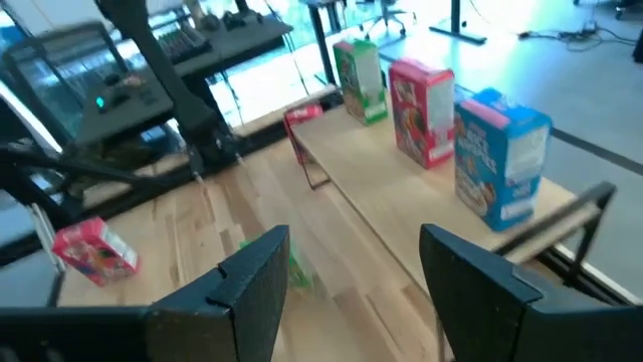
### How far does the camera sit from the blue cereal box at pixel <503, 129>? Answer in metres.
Somewhere near 0.254 m.

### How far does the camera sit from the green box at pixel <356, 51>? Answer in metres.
Somewhere near 0.457 m.

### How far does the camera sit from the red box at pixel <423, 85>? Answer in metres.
Somewhere near 0.347 m.

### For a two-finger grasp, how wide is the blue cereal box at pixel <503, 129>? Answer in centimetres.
roughly 7.8 cm

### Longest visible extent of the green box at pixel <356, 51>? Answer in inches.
5.1 in.

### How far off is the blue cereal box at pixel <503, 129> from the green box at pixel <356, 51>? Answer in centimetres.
Approximately 26.6 cm.

